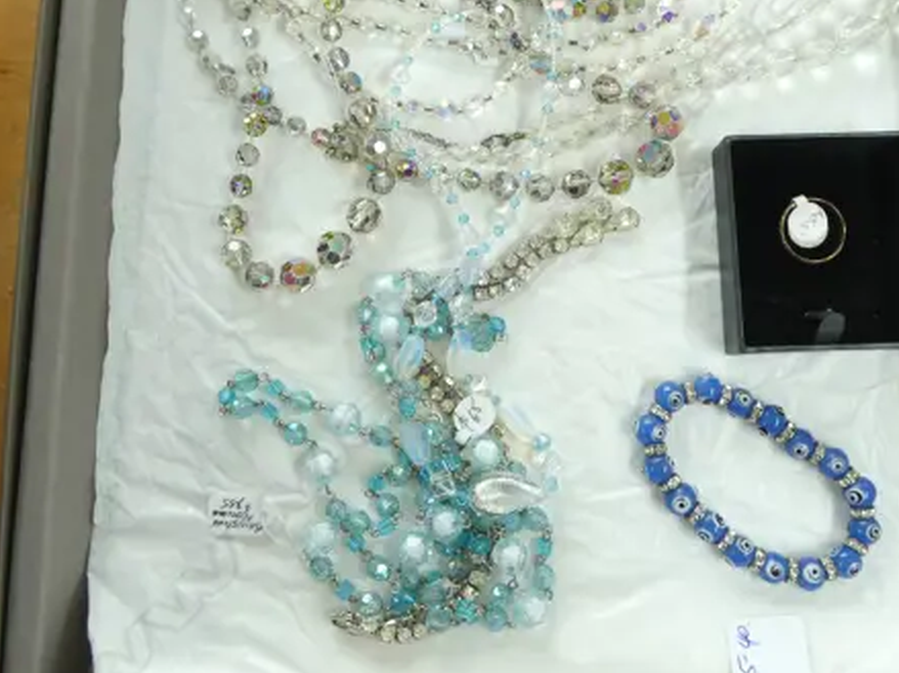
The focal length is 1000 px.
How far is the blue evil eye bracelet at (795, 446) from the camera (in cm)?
32.3
